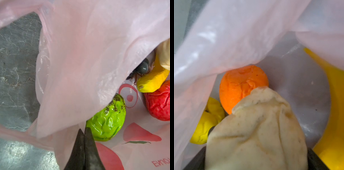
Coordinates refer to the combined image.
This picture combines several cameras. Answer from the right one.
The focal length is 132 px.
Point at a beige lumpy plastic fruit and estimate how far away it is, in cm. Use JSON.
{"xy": [256, 143], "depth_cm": 7.0}
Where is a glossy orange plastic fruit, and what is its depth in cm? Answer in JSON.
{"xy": [240, 84], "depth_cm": 15.0}
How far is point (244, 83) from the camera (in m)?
0.151
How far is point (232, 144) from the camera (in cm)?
7.2
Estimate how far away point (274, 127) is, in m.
0.074
